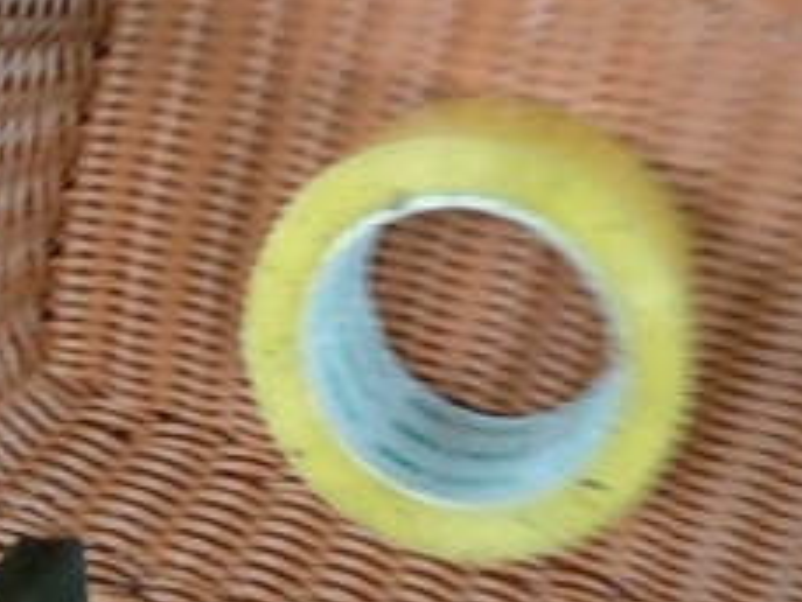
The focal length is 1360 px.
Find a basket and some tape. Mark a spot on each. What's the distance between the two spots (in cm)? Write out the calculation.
Basket: pixel (8, 61), depth ≈ 36.5 cm
Tape: pixel (660, 323), depth ≈ 32.5 cm
Offset in the image plane ≈ 18.5 cm
Depth offset = 36.5 - 32.5 = 4.0 cm
Distance = √(offset in the image plane² + depth offset²) = √(18.5² + 4.0²) = 18.9 cm
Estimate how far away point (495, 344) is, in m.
0.389
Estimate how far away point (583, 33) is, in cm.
36.6
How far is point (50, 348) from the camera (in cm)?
40.5
